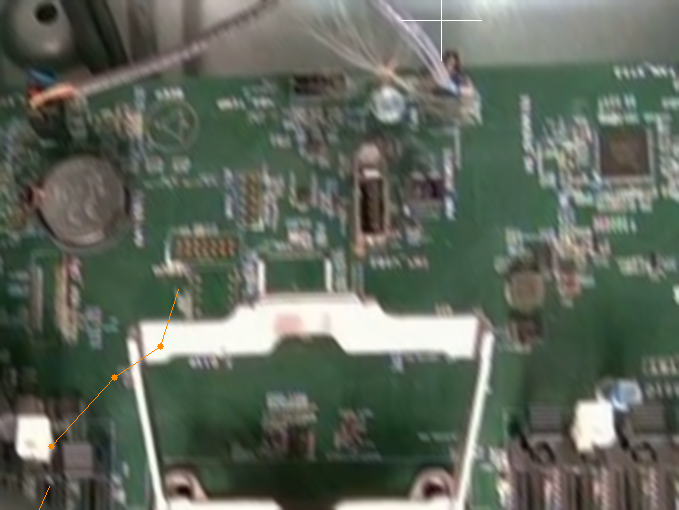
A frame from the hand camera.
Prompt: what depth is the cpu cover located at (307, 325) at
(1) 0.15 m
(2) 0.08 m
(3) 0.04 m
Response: 1

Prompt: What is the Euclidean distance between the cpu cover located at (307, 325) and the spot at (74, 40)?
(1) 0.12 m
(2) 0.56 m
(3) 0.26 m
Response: 1

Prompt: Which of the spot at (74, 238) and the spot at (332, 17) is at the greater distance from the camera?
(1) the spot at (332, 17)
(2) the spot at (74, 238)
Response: 1

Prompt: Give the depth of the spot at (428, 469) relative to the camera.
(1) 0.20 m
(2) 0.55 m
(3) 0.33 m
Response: 1

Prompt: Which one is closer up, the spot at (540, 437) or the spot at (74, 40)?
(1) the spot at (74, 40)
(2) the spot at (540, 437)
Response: 2

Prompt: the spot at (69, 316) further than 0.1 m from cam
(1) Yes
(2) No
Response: 1

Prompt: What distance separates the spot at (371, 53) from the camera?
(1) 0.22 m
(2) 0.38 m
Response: 1

